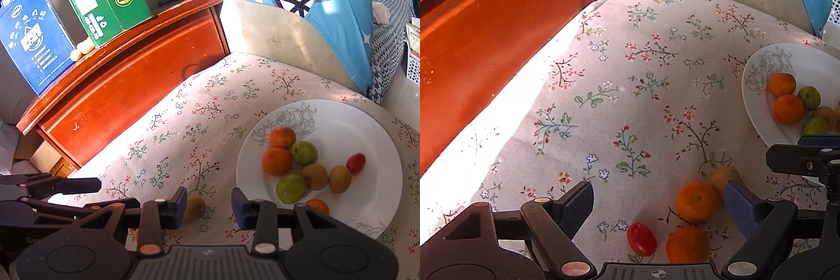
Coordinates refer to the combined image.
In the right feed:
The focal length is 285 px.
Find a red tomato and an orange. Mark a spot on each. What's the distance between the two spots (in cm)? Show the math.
Red tomato: pixel (642, 239), depth: about 19.3 cm
Orange: pixel (695, 201), depth: about 20.6 cm
Offset across the image: about 4.7 cm
Depth offset = 20.6 - 19.3 = 1.3 cm
Straight-line distance = sqrt(offset across the image^2 + depth offset^2) = sqrt(4.7^2 + 1.3^2) = 4.9 cm
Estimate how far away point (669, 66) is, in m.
0.321
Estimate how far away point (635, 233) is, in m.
0.195
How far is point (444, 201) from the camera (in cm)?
19.8
